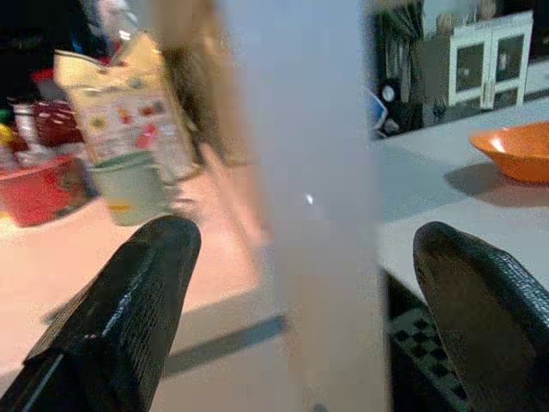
The depth of pixel (162, 77) is 52 cm.
Measured from the camera, pixel (268, 142) is 24 cm away.
The actual distance between pixel (162, 77) and pixel (340, 111) is close to 37 cm.
Between pixel (453, 201) and pixel (271, 147), the one that lies farther from the camera is pixel (453, 201).
From pixel (262, 278) to pixel (271, 147) it is 10 cm.
